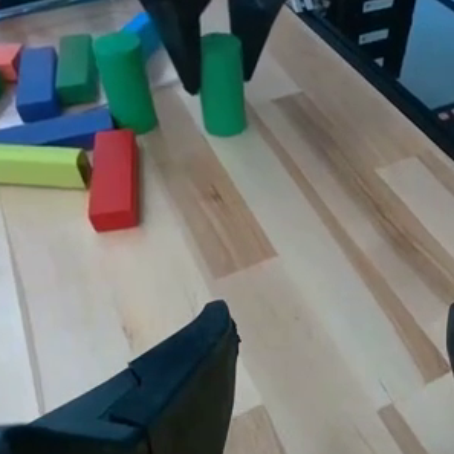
The red bar at [112, 179] has a depth from the camera of 29 cm.
The estimated width of the red bar at [112, 179] is 3 cm.
The yellow-green bar at [25, 164] lies at roughly 29 cm from the camera.
